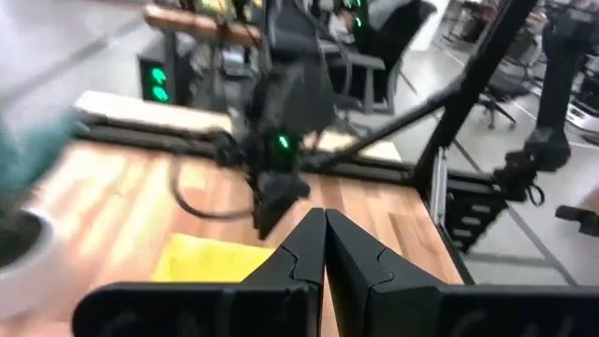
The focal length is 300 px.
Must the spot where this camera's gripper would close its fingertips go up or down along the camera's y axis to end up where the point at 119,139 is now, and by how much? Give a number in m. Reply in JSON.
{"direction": "up", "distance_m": 0.083}

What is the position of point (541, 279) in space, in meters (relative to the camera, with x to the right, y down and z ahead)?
(1.430, 0.645, 1.786)

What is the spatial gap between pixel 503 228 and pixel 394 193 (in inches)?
75.45

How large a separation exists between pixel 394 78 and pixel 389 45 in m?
0.226

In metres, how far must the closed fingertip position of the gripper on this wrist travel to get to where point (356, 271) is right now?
0.043

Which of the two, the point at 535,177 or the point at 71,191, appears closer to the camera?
the point at 71,191

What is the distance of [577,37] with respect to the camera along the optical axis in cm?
60.2

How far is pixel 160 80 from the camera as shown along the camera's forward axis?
77.74 inches

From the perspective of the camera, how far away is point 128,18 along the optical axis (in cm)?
391.7

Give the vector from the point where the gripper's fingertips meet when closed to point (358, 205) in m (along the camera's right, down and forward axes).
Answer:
(0.105, 0.050, 0.500)

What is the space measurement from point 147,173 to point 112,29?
3849mm

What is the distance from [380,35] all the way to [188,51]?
1.281 meters

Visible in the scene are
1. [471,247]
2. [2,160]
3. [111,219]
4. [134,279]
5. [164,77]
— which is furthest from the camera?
[164,77]

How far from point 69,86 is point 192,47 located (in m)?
1.081

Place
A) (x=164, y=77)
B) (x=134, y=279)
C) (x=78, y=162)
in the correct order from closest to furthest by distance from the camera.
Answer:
1. (x=134, y=279)
2. (x=78, y=162)
3. (x=164, y=77)

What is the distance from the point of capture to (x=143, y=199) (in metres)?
0.503

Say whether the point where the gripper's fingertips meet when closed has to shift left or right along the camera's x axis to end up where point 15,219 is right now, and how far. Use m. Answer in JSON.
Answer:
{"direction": "left", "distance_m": 0.292}

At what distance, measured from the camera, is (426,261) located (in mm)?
528

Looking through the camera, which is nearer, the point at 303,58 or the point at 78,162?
the point at 303,58

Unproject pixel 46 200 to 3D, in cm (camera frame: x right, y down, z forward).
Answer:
(-39.2, 4.5, 46.0)

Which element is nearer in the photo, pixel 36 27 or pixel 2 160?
pixel 2 160

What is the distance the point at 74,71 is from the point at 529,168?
318.3cm

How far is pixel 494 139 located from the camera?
3253mm

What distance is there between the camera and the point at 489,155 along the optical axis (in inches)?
115.72

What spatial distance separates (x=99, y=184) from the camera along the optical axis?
50.8 centimetres

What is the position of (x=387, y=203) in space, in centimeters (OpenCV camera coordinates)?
(18.1, 6.8, 63.5)

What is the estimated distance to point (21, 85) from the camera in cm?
221.7
